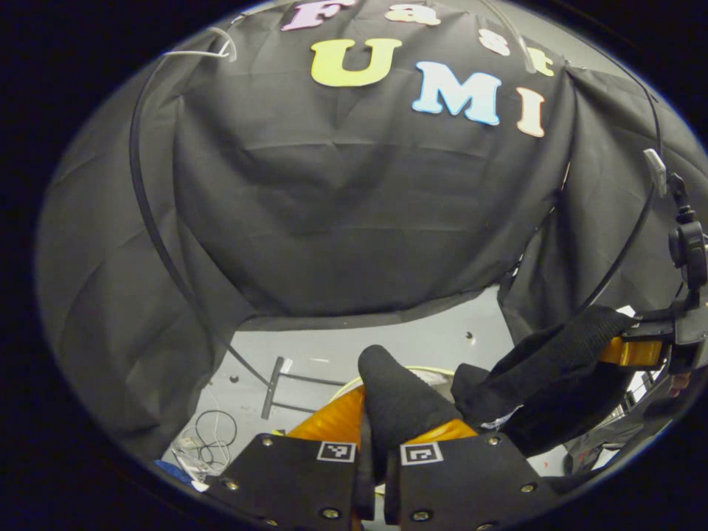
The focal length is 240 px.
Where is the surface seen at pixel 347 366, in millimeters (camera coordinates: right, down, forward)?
(-43, 553, 1051)

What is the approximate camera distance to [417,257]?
1.04 meters

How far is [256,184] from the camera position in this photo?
728 mm

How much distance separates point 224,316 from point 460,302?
1353 millimetres

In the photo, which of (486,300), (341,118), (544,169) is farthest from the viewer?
(486,300)

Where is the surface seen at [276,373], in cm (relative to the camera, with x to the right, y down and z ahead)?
(-38.7, 58.0, 98.1)

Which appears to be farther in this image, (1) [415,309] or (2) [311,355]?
(1) [415,309]

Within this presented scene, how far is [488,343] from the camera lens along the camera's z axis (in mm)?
1176

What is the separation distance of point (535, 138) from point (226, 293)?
164.0 cm

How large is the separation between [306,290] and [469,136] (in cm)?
102.5

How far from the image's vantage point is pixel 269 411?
83.3 centimetres

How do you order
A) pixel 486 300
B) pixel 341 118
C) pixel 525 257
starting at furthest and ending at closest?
pixel 486 300
pixel 525 257
pixel 341 118

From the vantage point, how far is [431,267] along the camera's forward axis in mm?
1100

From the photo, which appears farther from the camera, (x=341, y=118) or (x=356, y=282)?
(x=356, y=282)

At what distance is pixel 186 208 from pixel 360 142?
2.297 feet

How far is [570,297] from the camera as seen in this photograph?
88.1 centimetres

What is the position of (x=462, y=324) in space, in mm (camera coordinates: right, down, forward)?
(652, 413, 1276)

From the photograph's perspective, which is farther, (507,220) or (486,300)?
(486,300)

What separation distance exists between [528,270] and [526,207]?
525mm

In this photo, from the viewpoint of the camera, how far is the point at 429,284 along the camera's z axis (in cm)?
117.5

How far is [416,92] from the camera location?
0.60m

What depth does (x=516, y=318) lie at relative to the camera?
1.27 meters

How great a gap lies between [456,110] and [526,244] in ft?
3.43
